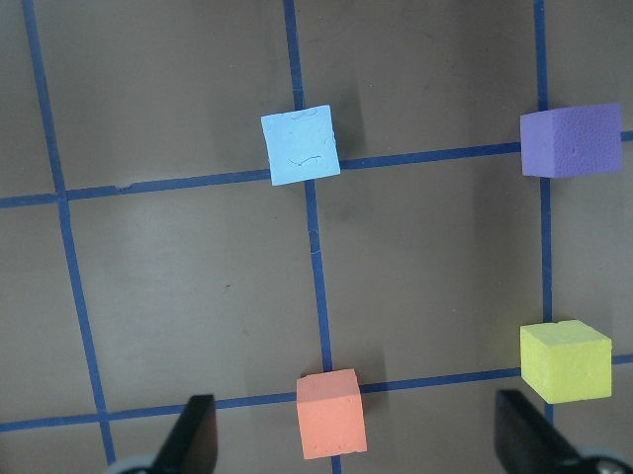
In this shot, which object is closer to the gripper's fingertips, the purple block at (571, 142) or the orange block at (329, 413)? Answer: orange block
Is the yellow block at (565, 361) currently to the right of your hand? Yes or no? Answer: Yes.
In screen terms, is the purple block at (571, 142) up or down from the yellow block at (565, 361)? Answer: up
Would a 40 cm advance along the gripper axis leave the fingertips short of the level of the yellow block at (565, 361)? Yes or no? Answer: No.
